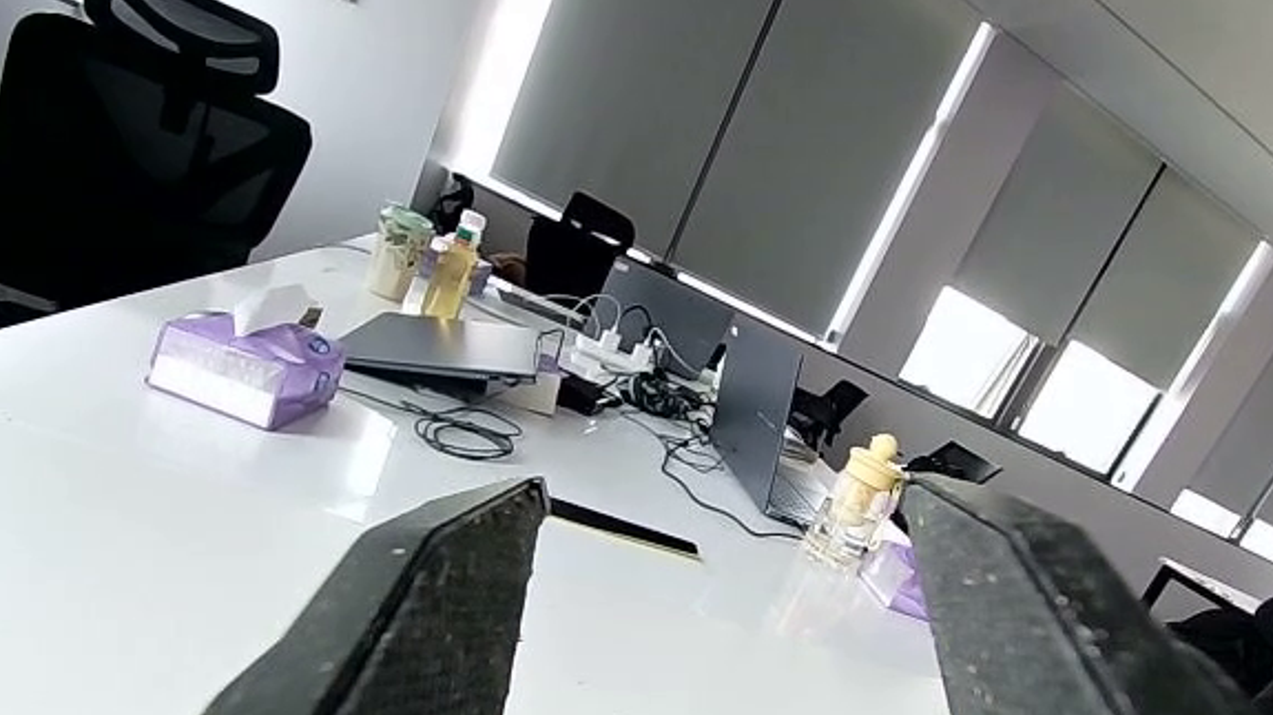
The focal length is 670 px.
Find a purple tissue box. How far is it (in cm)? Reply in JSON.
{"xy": [242, 368], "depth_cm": 53.7}
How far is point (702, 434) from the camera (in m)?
1.25
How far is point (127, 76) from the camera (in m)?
1.26
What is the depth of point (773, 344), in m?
0.98
